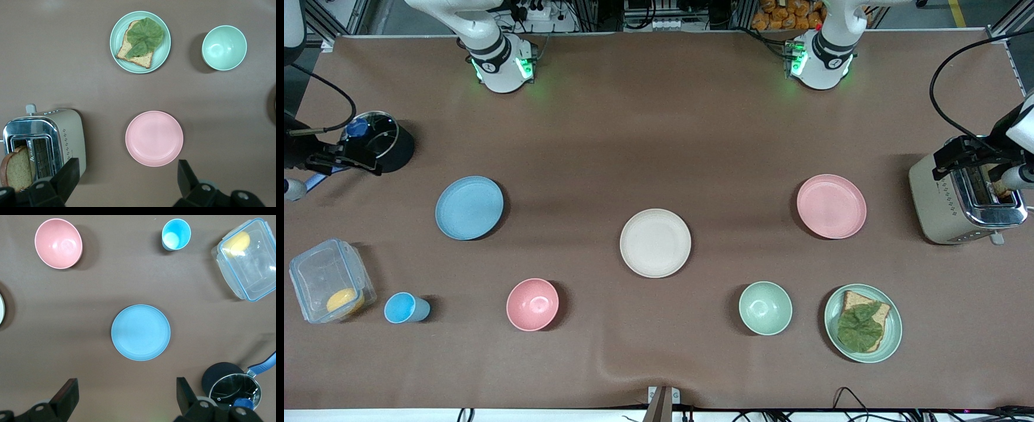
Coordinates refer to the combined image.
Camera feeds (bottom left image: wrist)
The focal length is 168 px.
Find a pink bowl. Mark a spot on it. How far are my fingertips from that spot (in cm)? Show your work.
Where the fingertips would meet: at (128, 379), depth ≈ 16.4 cm
Pink bowl: at (59, 244), depth ≈ 51.3 cm
Ahead = object depth - fingertip depth = 51.3 - 16.4 = 34.9 cm
Right of the fingertips ≈ -23.6 cm
Down from the fingertips ≈ -29.2 cm
Total distance = √(ahead² + right² + down²) = √(34.9² + (-23.6)² + (-29.2)²) = 51.3 cm
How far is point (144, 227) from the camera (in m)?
0.51
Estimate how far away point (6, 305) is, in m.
0.57
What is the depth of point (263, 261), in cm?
50.6
